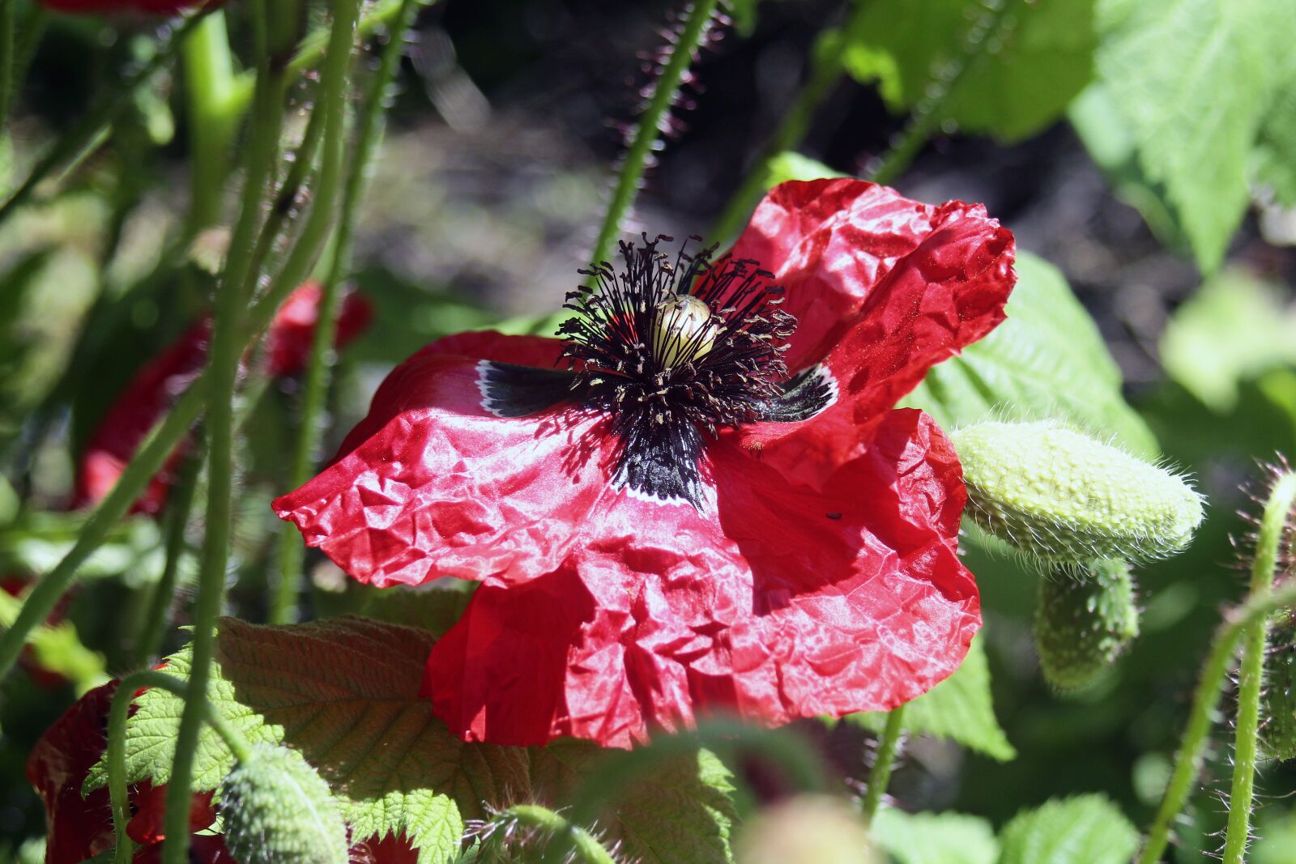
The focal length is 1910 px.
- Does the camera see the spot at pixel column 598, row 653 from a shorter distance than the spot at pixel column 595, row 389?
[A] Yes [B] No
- A
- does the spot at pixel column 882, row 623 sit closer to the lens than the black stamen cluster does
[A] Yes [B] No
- A
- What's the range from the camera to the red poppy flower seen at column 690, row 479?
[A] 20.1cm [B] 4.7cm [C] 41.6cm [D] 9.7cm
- A
